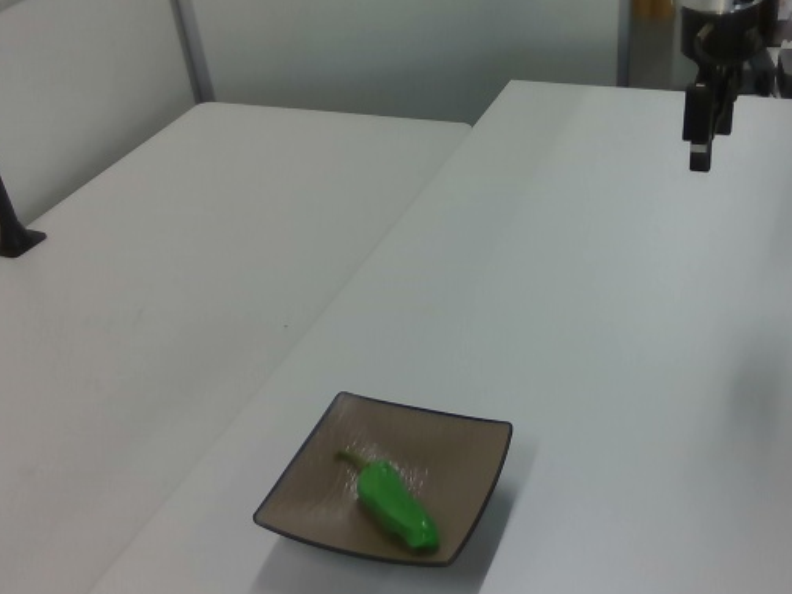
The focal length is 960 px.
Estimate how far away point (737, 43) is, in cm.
96.4
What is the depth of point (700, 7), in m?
0.94
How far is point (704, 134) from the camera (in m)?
0.99
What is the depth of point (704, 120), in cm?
98.0
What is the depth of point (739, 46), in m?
0.97
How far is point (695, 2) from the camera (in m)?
0.94
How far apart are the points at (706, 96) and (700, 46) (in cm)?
5.3
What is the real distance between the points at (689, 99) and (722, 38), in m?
0.07
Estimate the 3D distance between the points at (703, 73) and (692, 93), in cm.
3.2
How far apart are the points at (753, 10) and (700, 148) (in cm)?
14.6
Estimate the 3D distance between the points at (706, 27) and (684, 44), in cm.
3.6
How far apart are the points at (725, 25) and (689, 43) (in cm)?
4.3
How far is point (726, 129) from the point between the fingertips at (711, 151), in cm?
4.5
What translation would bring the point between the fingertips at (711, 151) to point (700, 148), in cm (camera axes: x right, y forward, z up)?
-2.5, -5.1, -0.7
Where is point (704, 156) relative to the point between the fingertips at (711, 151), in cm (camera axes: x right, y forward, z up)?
-2.1, -5.5, -1.6
